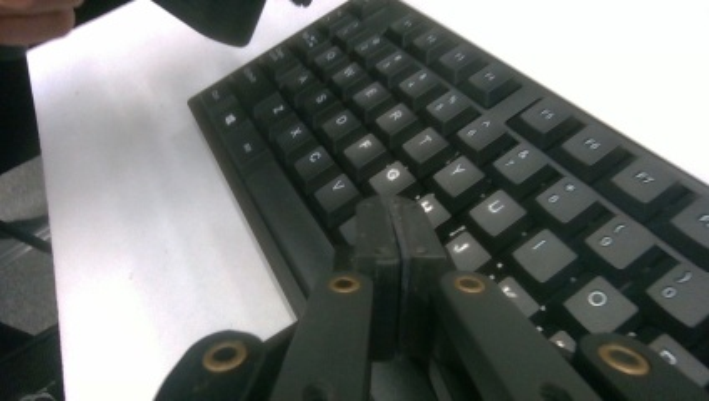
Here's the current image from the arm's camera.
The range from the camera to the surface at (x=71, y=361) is 5.8 inches.
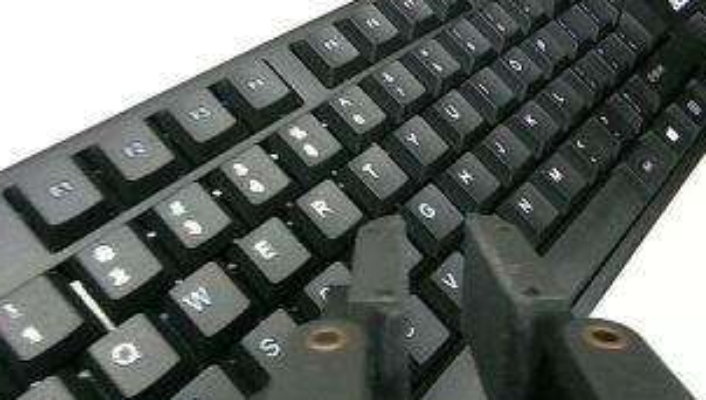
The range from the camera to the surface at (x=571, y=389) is 2.5 inches.
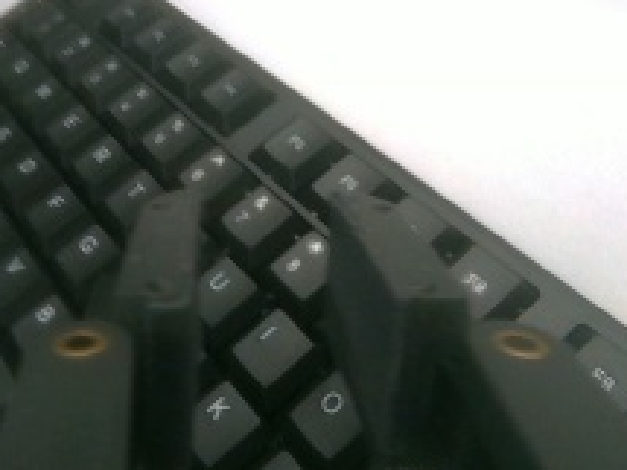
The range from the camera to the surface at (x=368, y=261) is 3.4 inches.
